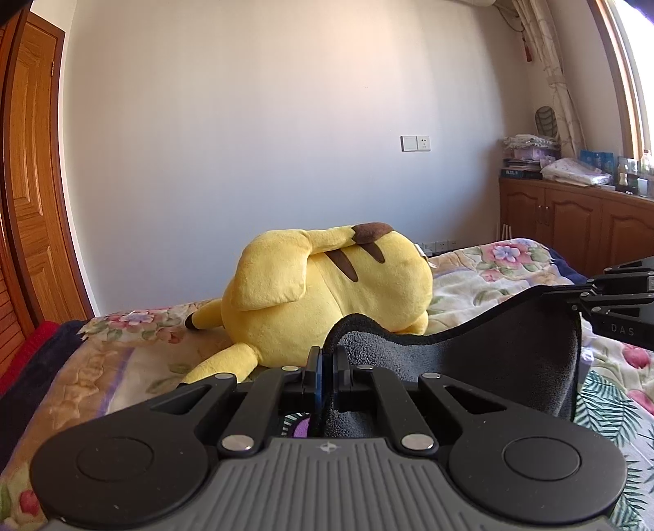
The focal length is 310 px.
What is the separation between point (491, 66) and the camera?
1358mm

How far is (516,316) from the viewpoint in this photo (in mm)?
211

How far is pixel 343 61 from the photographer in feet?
4.132

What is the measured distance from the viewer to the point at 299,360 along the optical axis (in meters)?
0.480

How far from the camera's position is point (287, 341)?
0.471m

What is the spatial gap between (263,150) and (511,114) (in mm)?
1567

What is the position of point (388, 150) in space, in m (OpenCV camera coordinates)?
(0.304, -0.696, 1.465)

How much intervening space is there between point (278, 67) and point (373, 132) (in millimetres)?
596

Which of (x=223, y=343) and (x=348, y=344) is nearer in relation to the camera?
(x=348, y=344)

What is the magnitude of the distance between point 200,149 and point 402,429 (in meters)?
1.543

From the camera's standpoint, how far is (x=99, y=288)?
1391mm

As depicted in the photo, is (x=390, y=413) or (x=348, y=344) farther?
(x=348, y=344)

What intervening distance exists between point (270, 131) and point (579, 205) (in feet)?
5.078

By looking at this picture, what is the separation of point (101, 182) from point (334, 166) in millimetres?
1248

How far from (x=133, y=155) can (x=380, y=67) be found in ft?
4.455

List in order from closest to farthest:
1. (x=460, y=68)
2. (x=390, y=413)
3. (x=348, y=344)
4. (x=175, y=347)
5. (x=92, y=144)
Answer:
1. (x=390, y=413)
2. (x=348, y=344)
3. (x=175, y=347)
4. (x=92, y=144)
5. (x=460, y=68)

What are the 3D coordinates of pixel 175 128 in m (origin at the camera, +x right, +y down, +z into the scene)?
(-0.764, -0.760, 1.216)

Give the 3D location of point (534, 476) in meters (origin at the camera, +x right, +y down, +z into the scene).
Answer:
(0.041, 0.039, 0.041)

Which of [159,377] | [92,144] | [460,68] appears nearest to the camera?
[159,377]

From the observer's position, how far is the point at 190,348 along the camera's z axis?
0.579 metres

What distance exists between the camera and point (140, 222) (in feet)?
4.376

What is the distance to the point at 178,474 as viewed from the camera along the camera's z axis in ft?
0.150

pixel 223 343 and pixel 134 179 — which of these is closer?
pixel 223 343
